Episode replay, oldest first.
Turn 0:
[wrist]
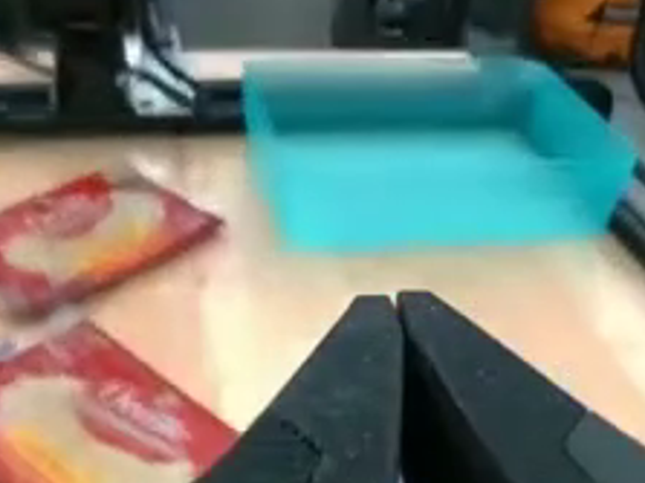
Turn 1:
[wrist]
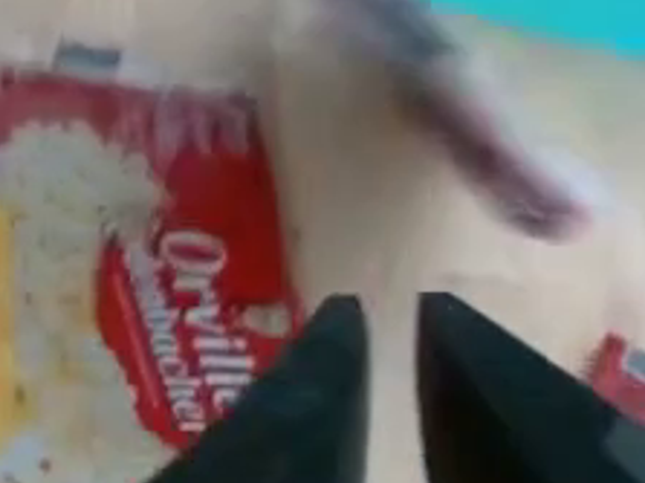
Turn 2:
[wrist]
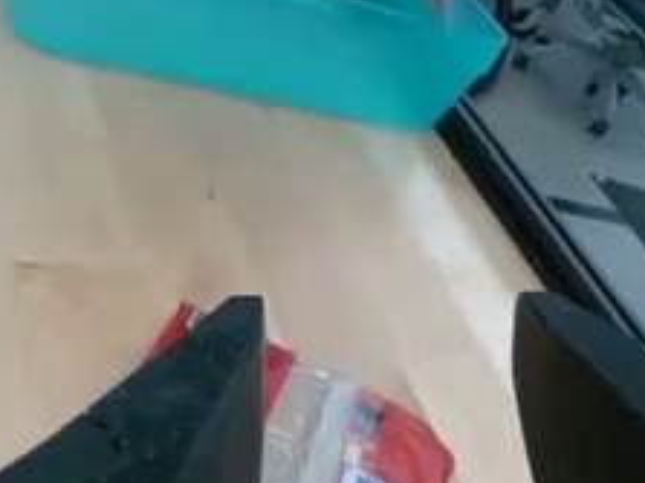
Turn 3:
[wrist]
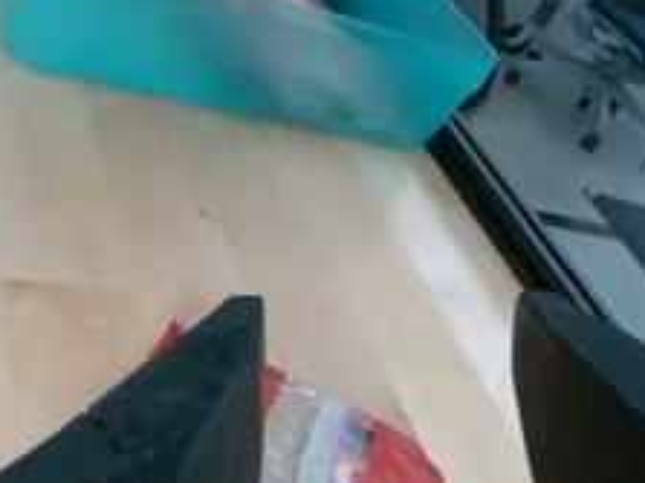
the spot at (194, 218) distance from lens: 37.2 centimetres.
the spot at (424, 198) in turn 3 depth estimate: 47.8 centimetres.
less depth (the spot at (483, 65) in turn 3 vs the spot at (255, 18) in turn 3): The spot at (255, 18) in turn 3.
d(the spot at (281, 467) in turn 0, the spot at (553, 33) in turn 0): 310.8 centimetres.
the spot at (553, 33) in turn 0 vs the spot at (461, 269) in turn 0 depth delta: 244.8 centimetres.
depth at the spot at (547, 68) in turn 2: 353.9 centimetres.
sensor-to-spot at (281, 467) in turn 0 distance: 6.6 centimetres.
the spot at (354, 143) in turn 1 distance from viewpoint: 30.7 centimetres.
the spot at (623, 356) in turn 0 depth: 50.1 centimetres.
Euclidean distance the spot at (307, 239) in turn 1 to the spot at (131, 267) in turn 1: 6.2 centimetres.
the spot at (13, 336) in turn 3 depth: 28.1 centimetres.
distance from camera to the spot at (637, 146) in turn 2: 333.5 centimetres.
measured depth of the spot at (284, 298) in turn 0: 51.6 centimetres.
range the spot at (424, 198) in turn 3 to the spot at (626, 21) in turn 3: 297.9 centimetres.
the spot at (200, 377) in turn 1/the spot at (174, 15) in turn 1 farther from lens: The spot at (174, 15) in turn 1.
